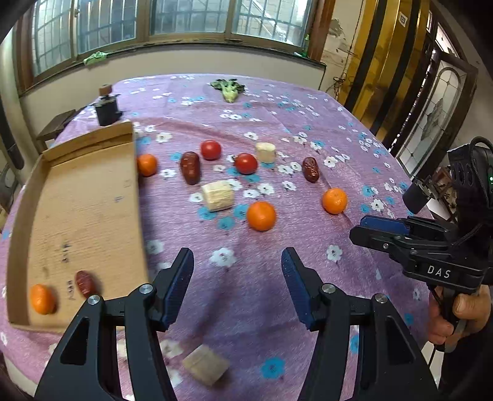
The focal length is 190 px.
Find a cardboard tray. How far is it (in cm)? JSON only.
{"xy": [77, 219], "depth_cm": 18.0}
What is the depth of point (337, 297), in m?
0.067
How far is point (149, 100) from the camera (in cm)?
42.4
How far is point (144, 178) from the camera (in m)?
0.243
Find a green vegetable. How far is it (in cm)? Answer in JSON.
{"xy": [230, 88], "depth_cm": 46.0}
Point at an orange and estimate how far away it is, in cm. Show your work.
Pixel: (261, 213)
Endpoints: (261, 201), (261, 231)
Apparent span = 231 - 201 = 30 px
Physical span ≈ 3.3 cm
Distance from the camera = focal length × physical span / apparent span = 190 × 3.3 / 30 = 20.9 cm
